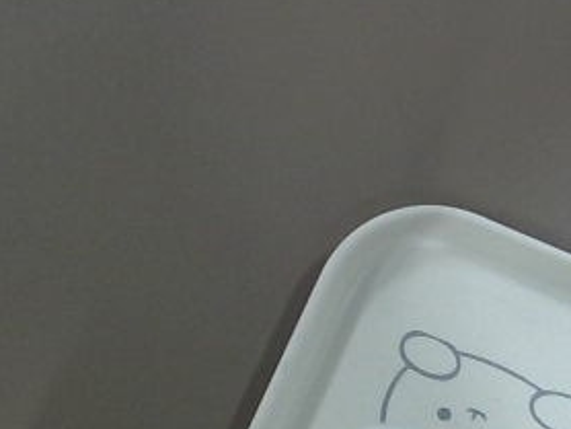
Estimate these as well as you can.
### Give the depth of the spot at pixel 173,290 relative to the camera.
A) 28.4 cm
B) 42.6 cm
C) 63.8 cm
A

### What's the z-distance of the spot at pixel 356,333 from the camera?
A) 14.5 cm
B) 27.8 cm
B

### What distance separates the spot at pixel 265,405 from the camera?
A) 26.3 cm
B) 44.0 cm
A

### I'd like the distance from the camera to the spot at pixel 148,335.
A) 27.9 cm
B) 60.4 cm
A

